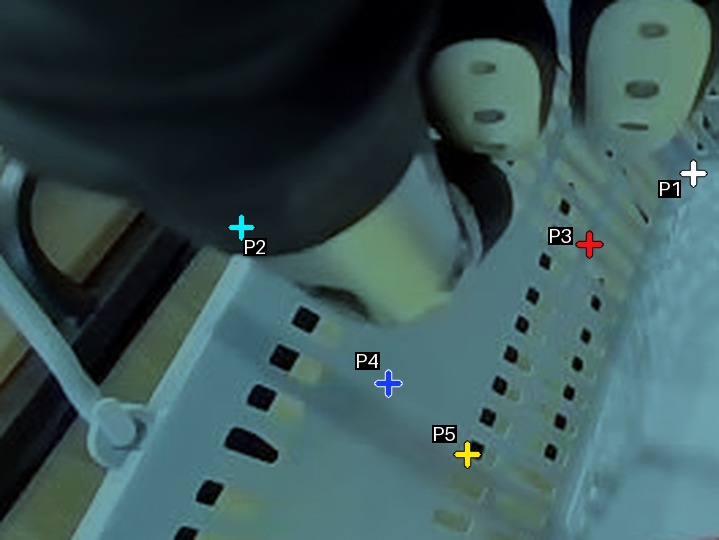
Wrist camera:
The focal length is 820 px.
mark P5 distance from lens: 27.7 cm
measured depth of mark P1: 34.0 cm
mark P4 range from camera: 24.9 cm
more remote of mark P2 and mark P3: mark P3
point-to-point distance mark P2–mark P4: 17.6 cm
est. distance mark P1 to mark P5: 16.1 cm
